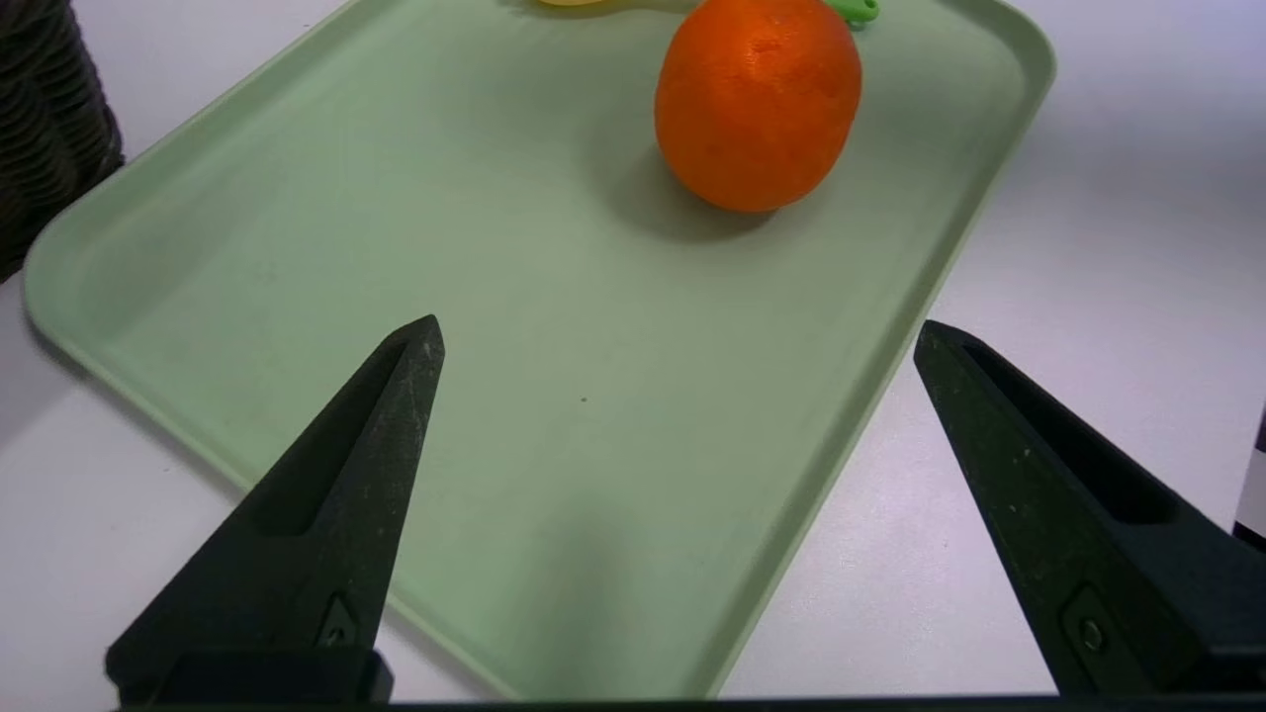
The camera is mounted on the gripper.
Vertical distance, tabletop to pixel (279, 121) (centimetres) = 0.0
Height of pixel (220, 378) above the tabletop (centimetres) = 0.0
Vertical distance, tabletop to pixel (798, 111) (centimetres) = 6.4
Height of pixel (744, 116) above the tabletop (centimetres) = 6.1
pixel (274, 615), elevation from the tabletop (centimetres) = 14.6
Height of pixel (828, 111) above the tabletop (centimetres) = 6.2
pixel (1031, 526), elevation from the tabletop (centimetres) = 13.6
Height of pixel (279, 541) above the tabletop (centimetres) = 14.0
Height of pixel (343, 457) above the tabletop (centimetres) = 13.2
